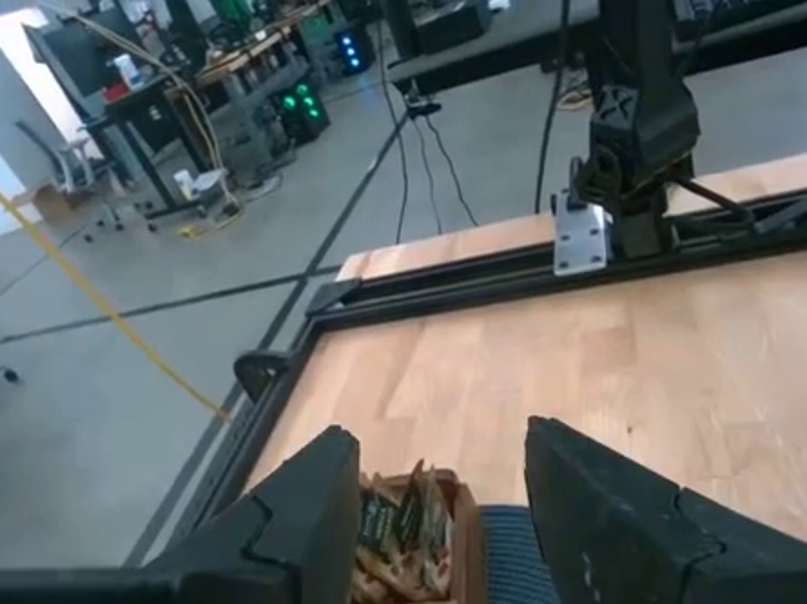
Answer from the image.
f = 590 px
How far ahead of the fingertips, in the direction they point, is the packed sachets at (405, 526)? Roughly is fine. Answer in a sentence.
Ignoring sideways offset, the packed sachets at (405, 526) is ahead of the fingertips along the approach axis by 0.19 m.
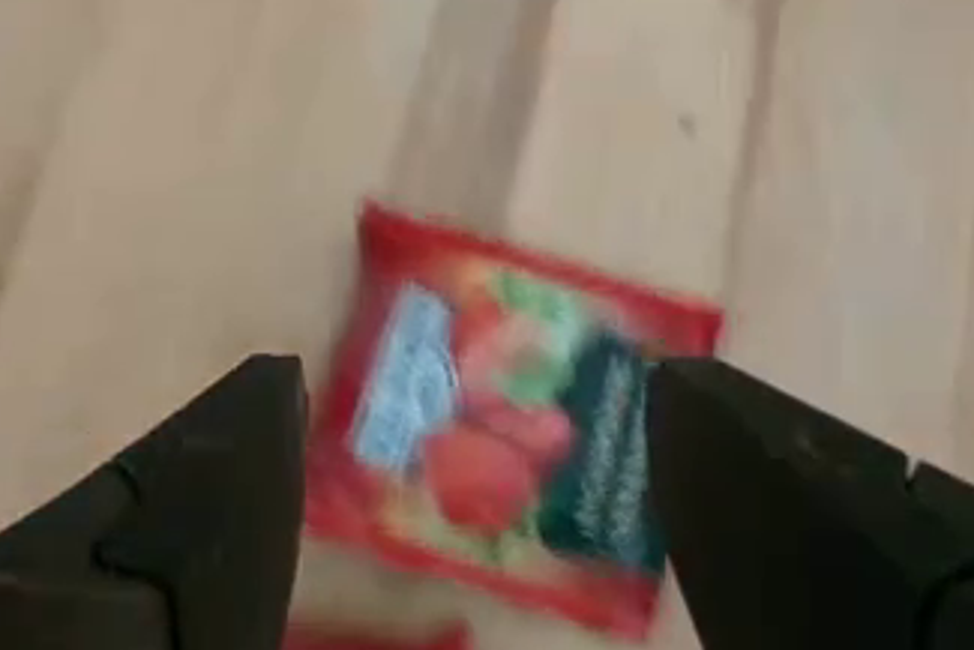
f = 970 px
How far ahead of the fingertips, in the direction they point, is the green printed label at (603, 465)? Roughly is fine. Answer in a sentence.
Ignoring sideways offset, the green printed label at (603, 465) is ahead of the fingertips along the approach axis by 0.06 m.
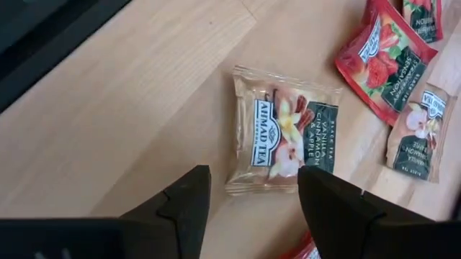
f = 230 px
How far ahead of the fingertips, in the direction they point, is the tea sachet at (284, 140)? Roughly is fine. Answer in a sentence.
Ignoring sideways offset, the tea sachet at (284, 140) is ahead of the fingertips along the approach axis by 0.03 m.
